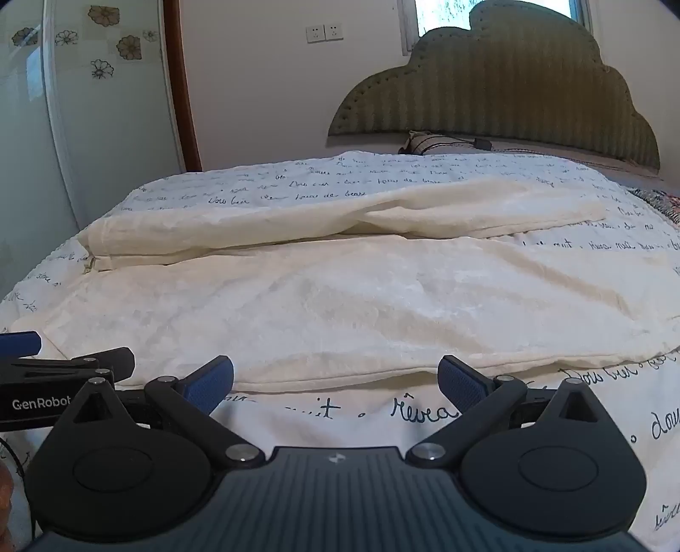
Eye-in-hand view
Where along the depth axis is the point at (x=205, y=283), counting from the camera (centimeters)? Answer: About 28.8 centimeters.
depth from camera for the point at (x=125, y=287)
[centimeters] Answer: About 29.7 centimeters.
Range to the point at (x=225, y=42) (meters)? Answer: About 1.200 meters.
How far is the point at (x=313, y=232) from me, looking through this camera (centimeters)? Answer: About 32.2 centimeters.
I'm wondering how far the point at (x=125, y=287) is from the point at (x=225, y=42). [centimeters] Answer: About 158.2 centimeters.
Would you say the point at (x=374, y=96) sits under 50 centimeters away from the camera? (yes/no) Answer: No.
